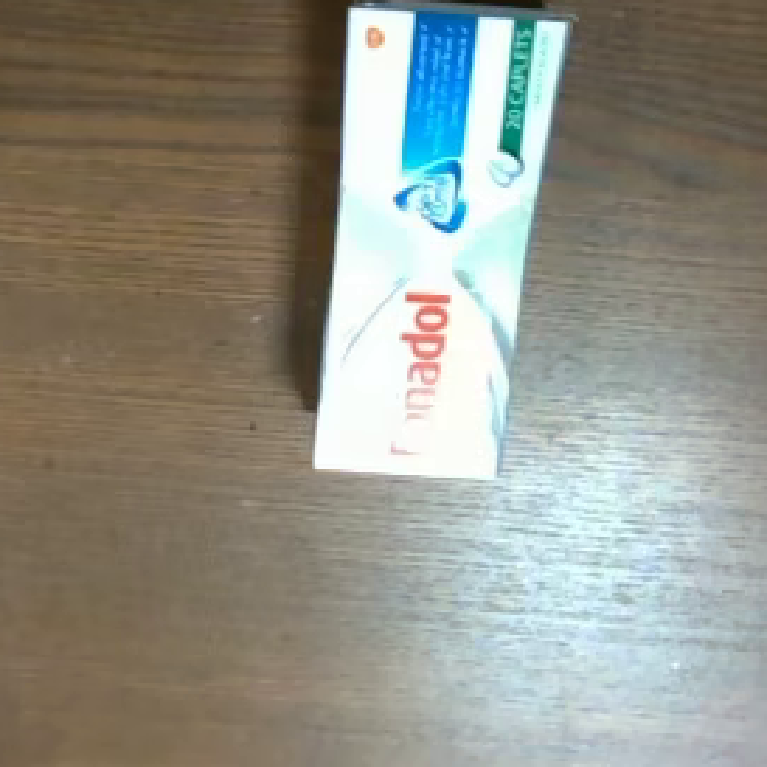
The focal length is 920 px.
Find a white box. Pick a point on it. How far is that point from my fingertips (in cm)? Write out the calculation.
Where the fingertips would meet: at (284, 592), depth ≈ 9.5 cm
White box: at (453, 66), depth ≈ 20.9 cm
Ahead = object depth - fingertip depth = 20.9 - 9.5 = 11.4 cm
Right of the fingertips ≈ 3.8 cm
Down from the fingertips ≈ -7.9 cm
Distance = √(ahead² + right² + down²) = √(11.4² + 3.8² + (-7.9)²) = 14.4 cm
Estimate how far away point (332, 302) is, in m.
0.228
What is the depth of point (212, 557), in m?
0.286
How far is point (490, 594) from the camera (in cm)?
29.0
